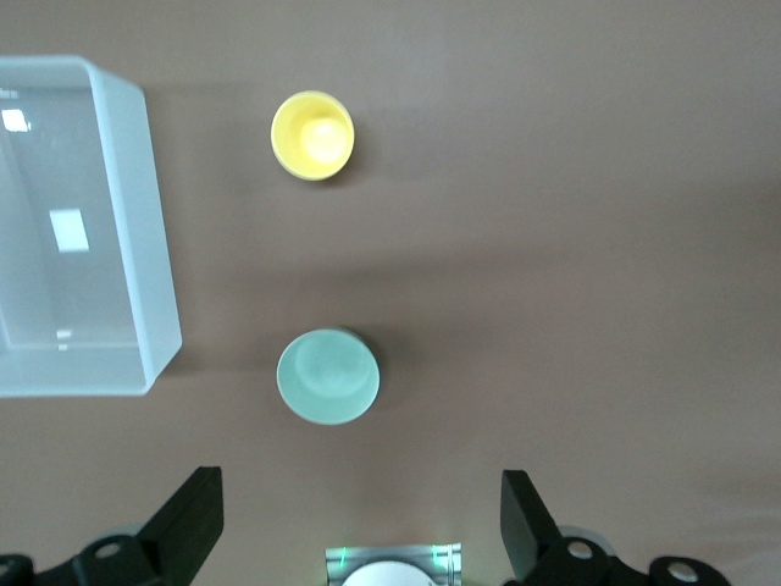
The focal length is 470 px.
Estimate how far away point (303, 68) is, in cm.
49.6
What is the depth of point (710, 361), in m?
0.600
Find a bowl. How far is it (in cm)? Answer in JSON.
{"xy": [313, 133], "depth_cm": 51.6}
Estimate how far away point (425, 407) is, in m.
0.622
